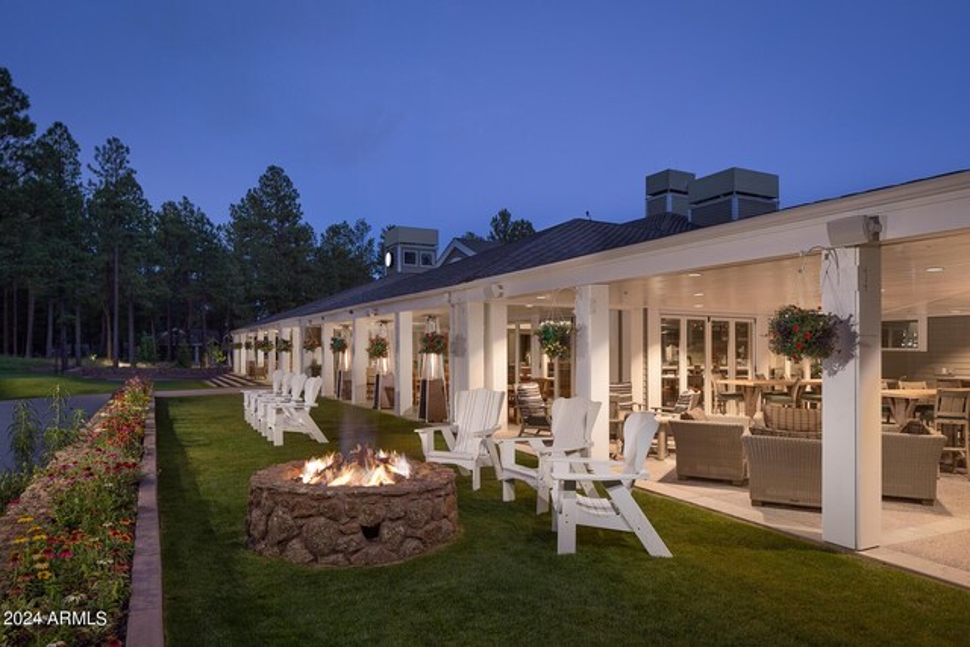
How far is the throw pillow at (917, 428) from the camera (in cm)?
793.8
